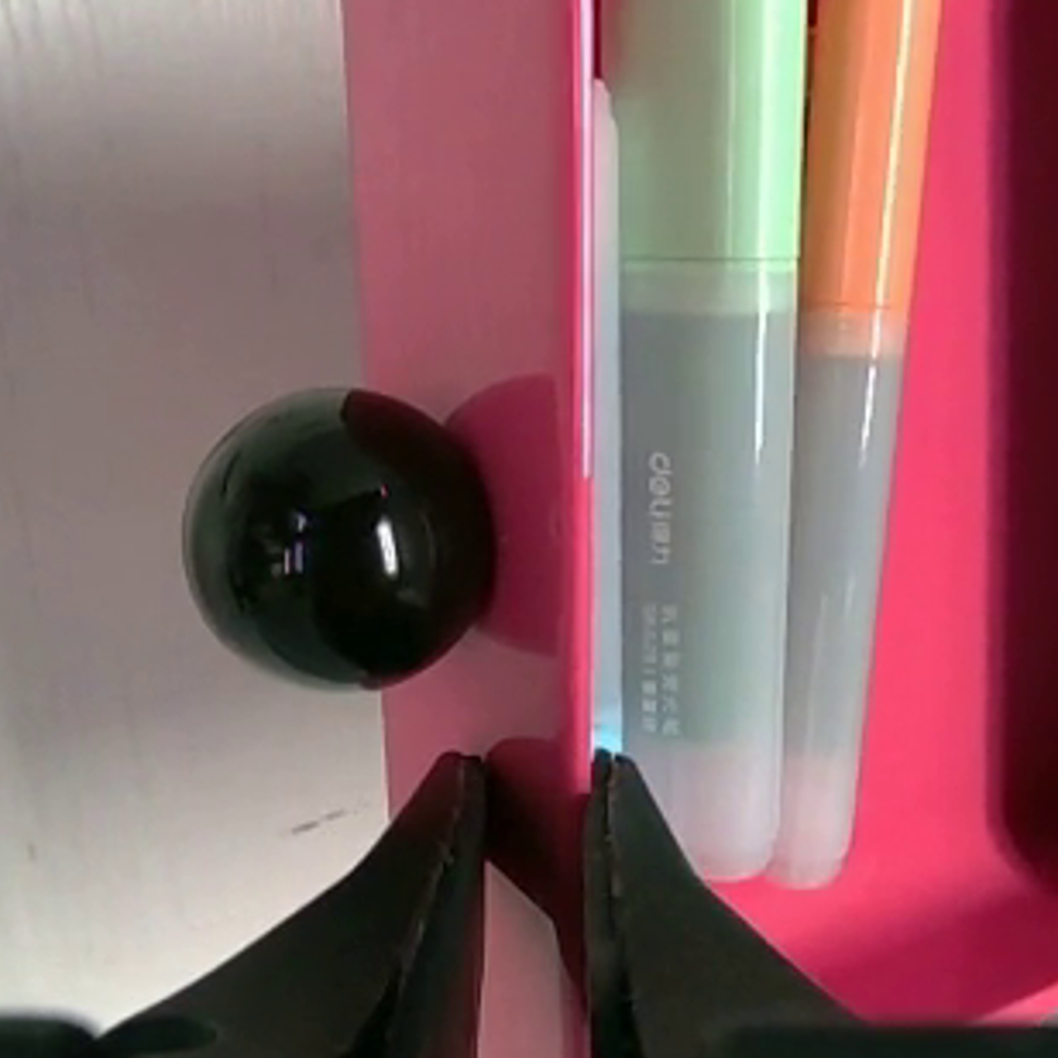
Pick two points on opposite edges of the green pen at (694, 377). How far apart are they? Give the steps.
Actual size ≈ 2.1 cm
Endpoints: (623, 377), (791, 377)
Apparent size = 791 - 623 = 168 px
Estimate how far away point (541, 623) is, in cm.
13.6
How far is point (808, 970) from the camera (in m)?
0.214
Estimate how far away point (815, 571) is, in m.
0.181
